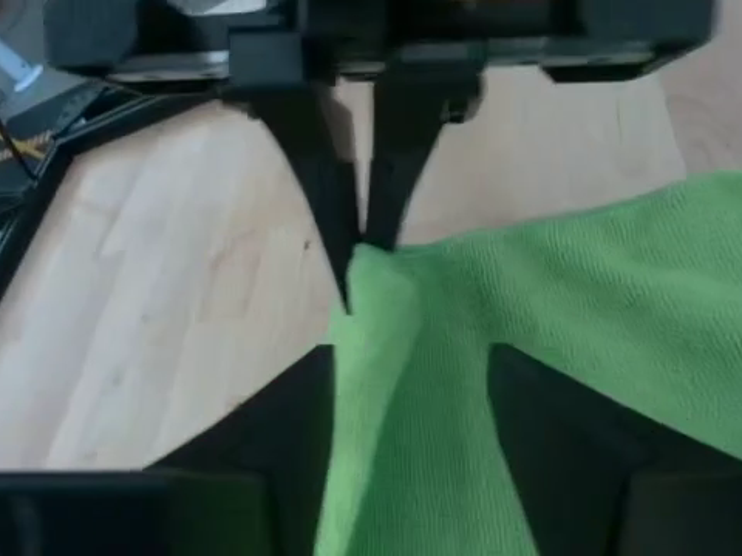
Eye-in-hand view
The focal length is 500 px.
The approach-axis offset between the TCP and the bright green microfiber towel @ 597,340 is 8.2 centimetres.
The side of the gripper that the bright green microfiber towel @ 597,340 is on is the right.
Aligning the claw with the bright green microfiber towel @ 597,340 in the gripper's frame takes 8.0 centimetres to the right and 3.4 centimetres down.
